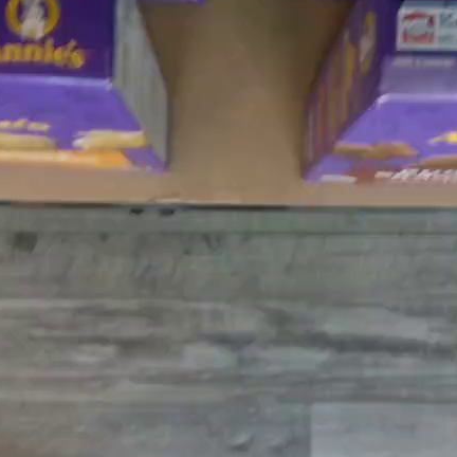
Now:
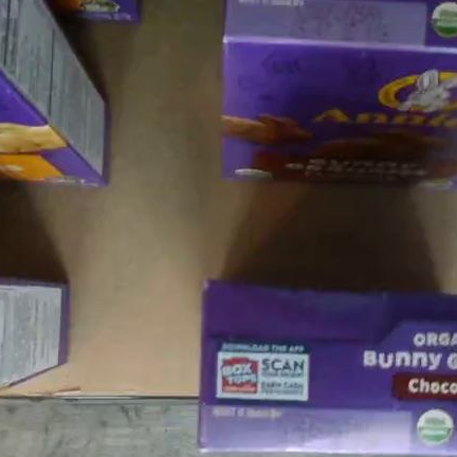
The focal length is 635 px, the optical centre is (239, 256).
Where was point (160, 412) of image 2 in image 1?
[240, 242]
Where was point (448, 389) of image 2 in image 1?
out of view
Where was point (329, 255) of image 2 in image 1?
hidden
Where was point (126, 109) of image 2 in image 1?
out of view
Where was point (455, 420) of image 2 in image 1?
out of view
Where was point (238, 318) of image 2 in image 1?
out of view
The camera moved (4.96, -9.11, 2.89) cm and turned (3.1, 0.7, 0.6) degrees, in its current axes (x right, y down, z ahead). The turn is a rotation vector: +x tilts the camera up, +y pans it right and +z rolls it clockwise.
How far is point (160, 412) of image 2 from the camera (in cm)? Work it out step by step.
Match in image 1: (240, 242)
Lens distortion: small
With the camera's turn undone = (240, 242) rotated by (-3.1, -0.7, -0.6) degrees = (232, 276)
Disparity in y = 276 − 412 = -136 px
Pixels from centre = 276 − 256 = 20 px
Depth = (focal length × move down − pixels from centre × move ahead) / disparity = (635 × (-9.11) − 20 × 2.89) / (-136) = (-5784.85 − 57.8) / (-136) = -5842.65 / (-136) = 43.0 cm
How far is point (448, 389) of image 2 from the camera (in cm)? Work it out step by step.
Match in image 1: out of view, so can't triangulate
Depth by eye ≈ 16.8 cm
